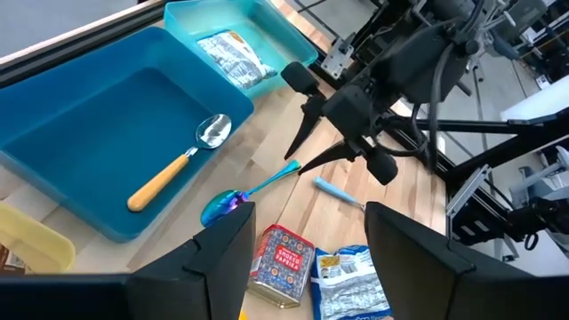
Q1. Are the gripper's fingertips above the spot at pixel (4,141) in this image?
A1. no

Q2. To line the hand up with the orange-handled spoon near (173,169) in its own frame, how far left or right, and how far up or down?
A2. left: 158 mm; down: 80 mm

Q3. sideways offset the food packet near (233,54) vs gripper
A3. left: 104 mm

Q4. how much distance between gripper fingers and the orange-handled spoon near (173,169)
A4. ~308 mm

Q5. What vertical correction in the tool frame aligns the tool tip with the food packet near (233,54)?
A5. up: 62 mm

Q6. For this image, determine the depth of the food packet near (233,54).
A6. ~493 mm

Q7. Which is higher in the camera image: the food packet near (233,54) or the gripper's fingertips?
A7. the food packet near (233,54)

